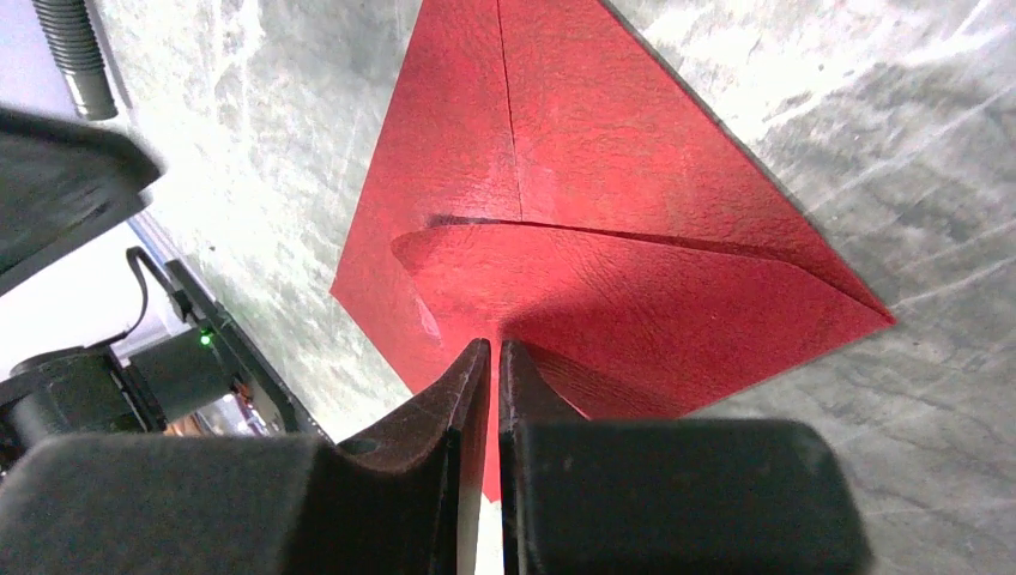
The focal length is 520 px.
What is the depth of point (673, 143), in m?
0.09
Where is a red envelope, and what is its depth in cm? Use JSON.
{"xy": [576, 227], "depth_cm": 11.6}
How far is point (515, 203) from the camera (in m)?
0.13
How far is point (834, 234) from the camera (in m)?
0.08
